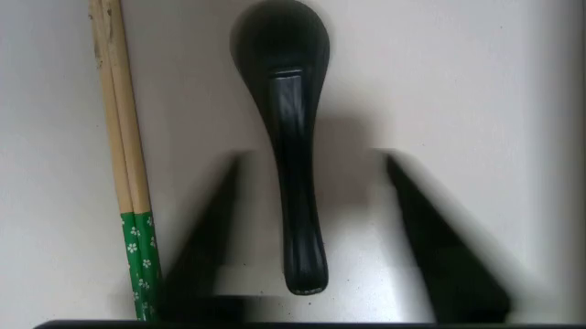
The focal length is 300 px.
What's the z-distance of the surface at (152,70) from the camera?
16.1 cm
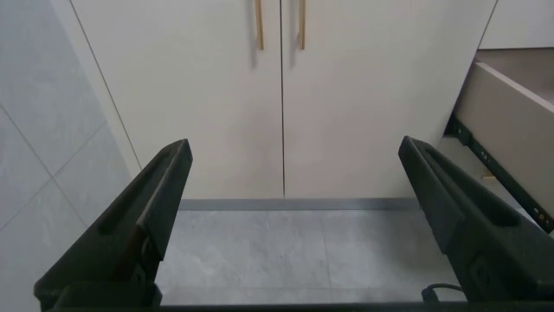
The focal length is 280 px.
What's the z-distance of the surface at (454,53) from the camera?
55.0 cm
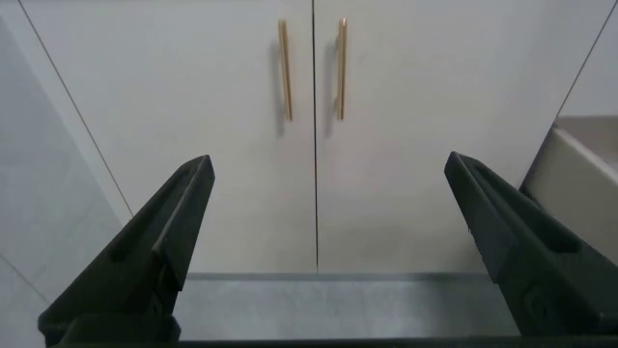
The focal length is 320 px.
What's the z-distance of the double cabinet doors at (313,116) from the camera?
49.8 cm
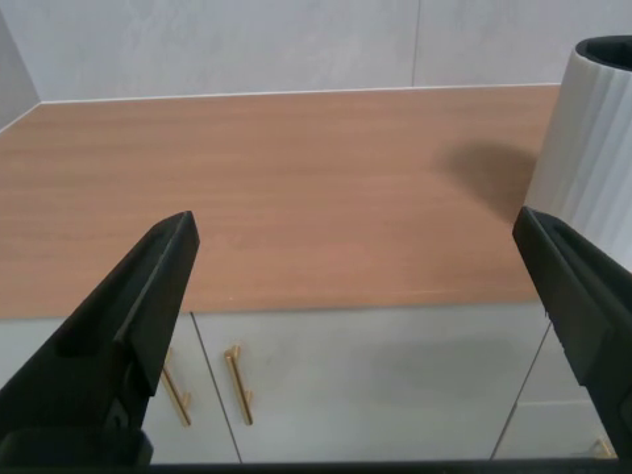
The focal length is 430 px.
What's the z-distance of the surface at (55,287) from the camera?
41.3 cm
